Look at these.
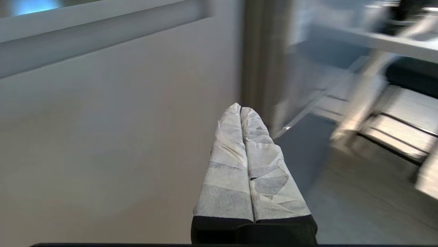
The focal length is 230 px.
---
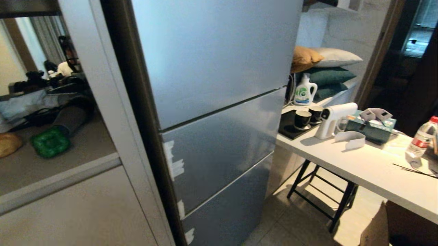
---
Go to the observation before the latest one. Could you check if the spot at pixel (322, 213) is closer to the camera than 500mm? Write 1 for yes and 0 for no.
0

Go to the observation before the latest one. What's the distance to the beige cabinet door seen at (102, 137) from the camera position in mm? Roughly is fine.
331mm

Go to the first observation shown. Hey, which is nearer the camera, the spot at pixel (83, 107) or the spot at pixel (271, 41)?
the spot at pixel (83, 107)

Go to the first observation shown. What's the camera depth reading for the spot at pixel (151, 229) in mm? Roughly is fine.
523mm

